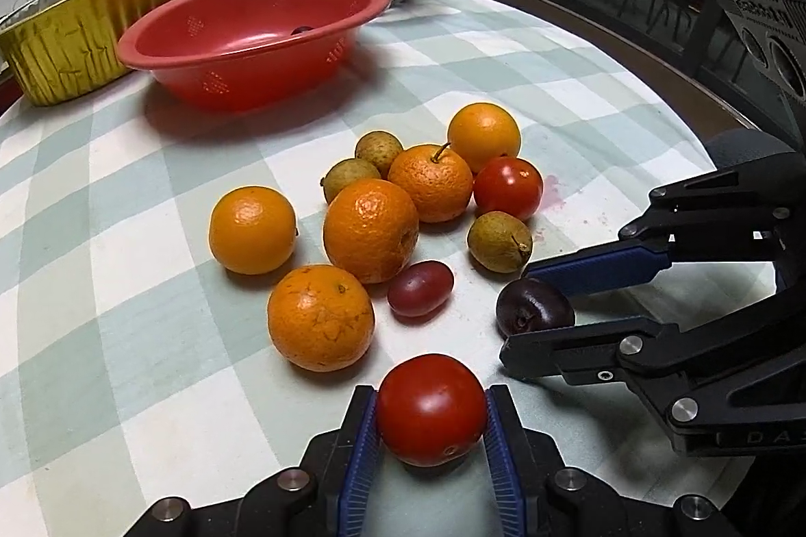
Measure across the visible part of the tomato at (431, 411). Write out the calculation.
True size: about 3.0 cm
Opposite edges: (408, 359), (452, 460)
Apparent size = sqrt((452 - 408)^2 + (460 - 359)^2) = 110 px
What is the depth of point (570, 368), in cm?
12.7
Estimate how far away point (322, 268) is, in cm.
13.8
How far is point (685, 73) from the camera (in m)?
1.61
